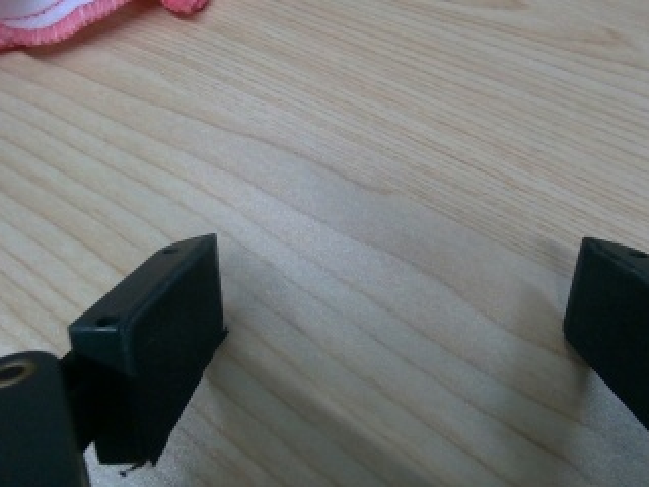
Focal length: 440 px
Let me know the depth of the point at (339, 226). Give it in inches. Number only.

4.5

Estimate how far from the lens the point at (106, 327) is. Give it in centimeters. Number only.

6.2

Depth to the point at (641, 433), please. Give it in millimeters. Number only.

87

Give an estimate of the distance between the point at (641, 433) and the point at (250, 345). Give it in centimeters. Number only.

8.5

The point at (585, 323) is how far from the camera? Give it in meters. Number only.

0.081

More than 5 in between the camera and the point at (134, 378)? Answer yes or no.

No.

